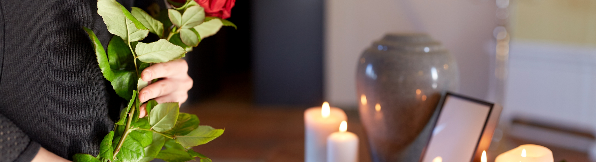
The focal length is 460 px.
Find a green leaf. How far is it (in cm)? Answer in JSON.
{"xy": [100, 56], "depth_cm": 63.6}
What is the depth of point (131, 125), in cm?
73.5
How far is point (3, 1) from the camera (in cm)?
63.0
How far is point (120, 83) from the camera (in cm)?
68.9
